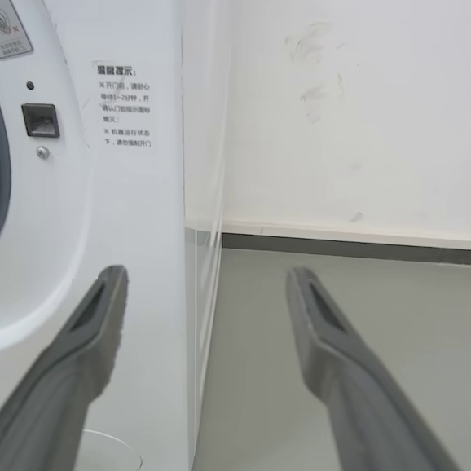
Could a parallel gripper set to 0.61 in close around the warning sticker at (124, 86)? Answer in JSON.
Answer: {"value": false}
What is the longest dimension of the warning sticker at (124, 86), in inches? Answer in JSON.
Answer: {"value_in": 2.0}
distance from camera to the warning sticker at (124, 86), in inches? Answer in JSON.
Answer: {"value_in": 9.1}
